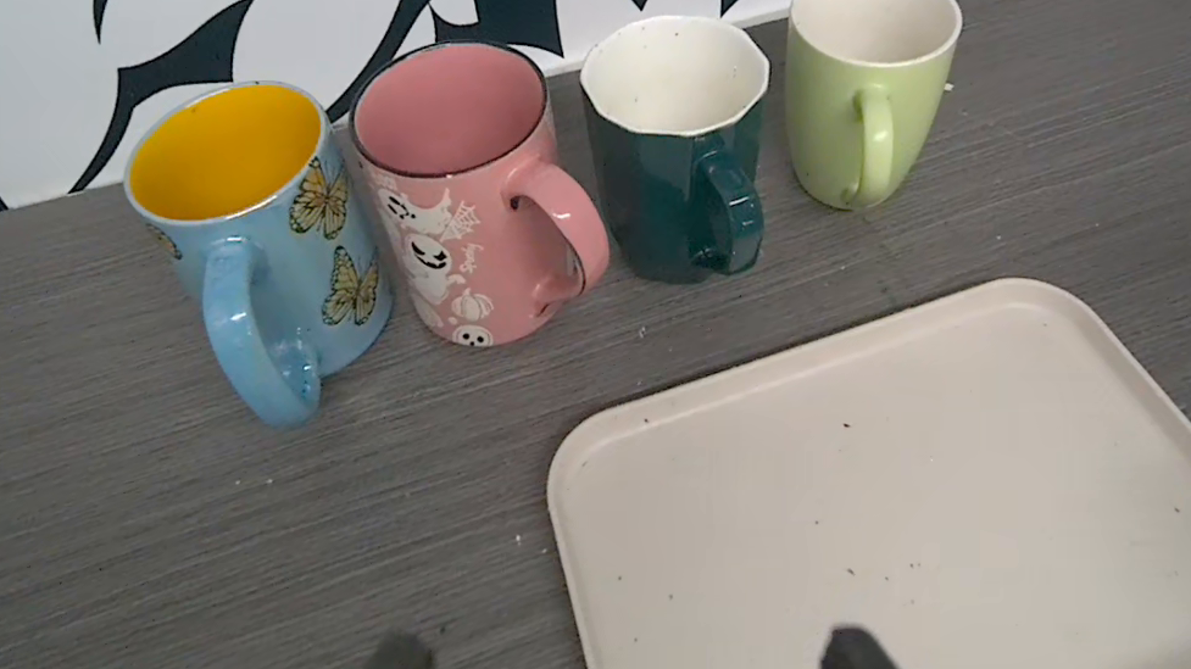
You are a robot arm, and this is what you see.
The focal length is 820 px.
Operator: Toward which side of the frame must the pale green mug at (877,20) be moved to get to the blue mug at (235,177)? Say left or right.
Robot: Left.
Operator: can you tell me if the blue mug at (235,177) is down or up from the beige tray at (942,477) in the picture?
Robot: Up.
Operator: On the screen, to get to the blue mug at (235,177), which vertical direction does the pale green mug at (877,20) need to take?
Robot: Down.
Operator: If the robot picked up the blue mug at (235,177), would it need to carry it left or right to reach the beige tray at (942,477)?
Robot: Right.
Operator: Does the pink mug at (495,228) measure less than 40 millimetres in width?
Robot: Nope.
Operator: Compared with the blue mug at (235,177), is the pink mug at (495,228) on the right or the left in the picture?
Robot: Right.
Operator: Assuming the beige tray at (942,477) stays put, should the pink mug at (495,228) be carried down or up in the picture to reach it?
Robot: Down.
